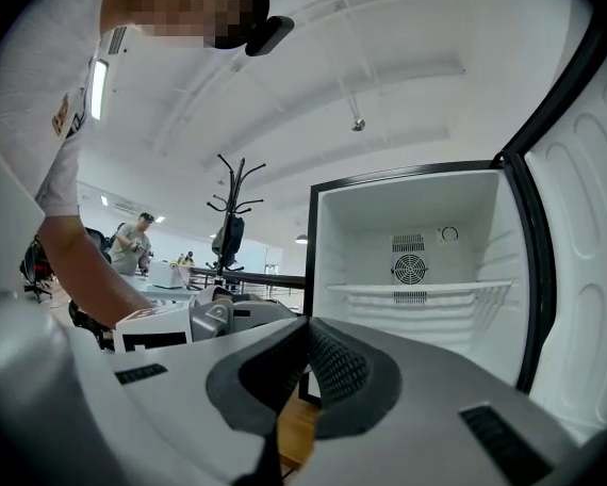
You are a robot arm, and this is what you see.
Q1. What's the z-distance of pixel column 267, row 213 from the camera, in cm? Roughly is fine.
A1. Around 520 cm.

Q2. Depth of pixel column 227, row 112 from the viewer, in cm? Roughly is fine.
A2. Around 233 cm.

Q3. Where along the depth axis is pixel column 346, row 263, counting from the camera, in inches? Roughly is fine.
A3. Around 19 in.

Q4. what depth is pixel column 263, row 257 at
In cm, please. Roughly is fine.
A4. Around 519 cm.

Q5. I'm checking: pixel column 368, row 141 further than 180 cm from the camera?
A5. Yes.

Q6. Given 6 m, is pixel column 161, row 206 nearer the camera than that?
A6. Yes.

